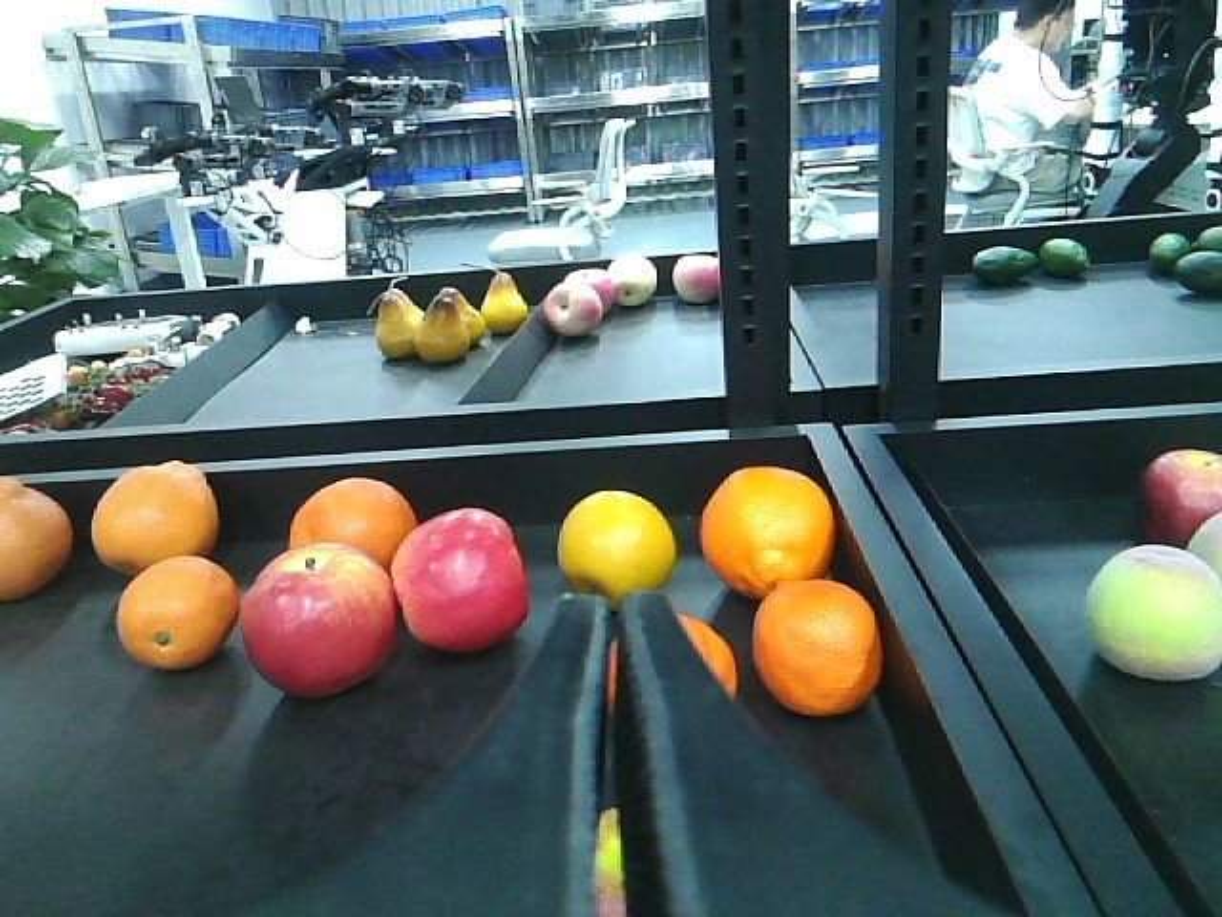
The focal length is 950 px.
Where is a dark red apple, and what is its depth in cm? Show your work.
Position in the image: (319, 610)
Edge pixels: (296, 549), (343, 688)
Size in pixels = √((343 - 296)² + (688 - 549)²) = 147 px
True size ≈ 9.3 cm
Distance = focal length × true size / size in pixels = 950 × 9.3 / 147 = 60.1 cm
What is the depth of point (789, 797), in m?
0.074
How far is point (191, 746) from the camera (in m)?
0.572
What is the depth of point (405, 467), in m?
0.804
